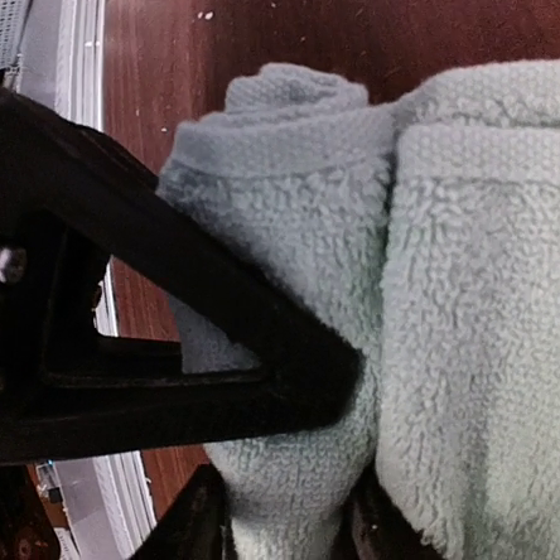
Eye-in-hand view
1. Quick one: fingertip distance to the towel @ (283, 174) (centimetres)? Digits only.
7.2
